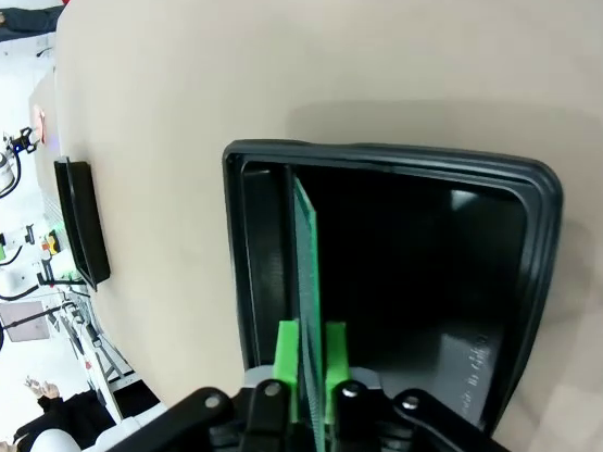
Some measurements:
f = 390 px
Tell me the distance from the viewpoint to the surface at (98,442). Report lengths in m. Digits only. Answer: 0.610
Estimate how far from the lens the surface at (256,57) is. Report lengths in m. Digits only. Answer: 0.188
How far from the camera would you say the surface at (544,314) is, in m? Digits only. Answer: 0.115
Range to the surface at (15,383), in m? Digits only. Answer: 2.228
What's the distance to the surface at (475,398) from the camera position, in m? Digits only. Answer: 0.139
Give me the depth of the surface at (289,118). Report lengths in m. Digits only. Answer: 0.182
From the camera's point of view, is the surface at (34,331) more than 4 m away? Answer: No.
